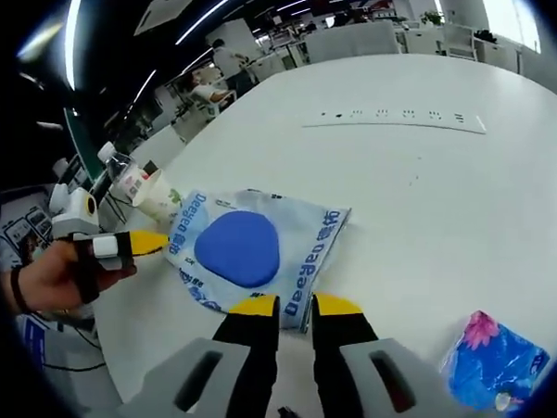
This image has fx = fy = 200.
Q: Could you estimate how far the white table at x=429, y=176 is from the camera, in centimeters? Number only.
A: 14.6
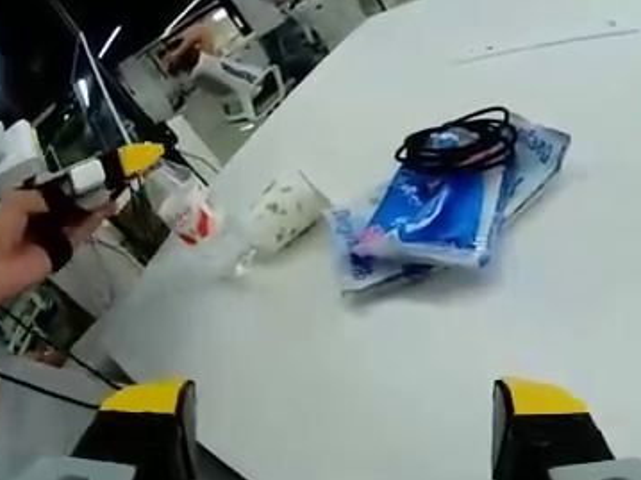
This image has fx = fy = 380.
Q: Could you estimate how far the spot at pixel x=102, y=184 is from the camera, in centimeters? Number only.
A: 30.0
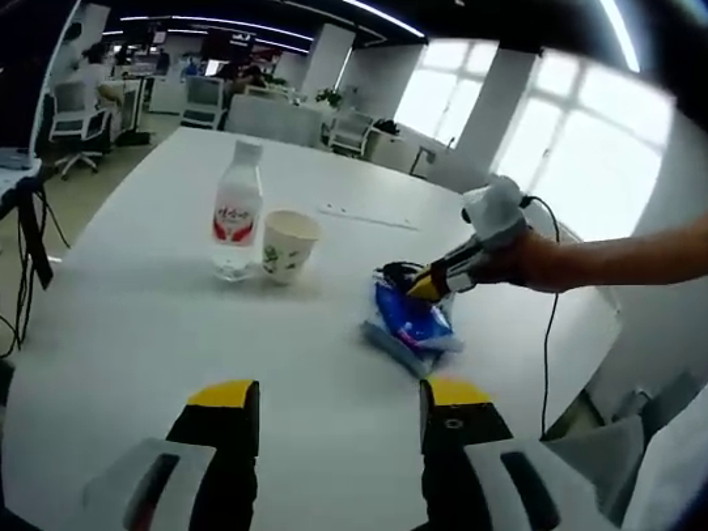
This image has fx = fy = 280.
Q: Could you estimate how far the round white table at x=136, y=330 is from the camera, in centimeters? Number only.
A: 21.4
